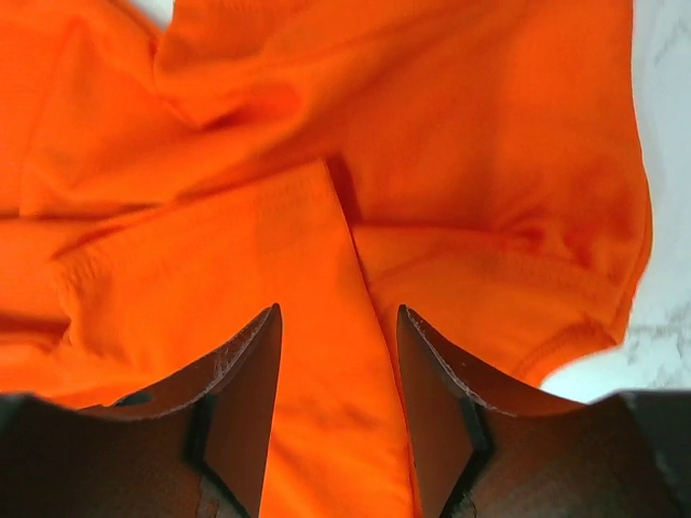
[request] What's farther from the viewpoint: the spot at (334, 414) or the spot at (583, 116)?
[reply] spot at (334, 414)
[request] What depth does the camera see the spot at (683, 177) at in cm? No need to be exact.
[reply] 16
[request] distance camera the spot at (181, 18)
(in cm) No need to be exact.
[reply] 17
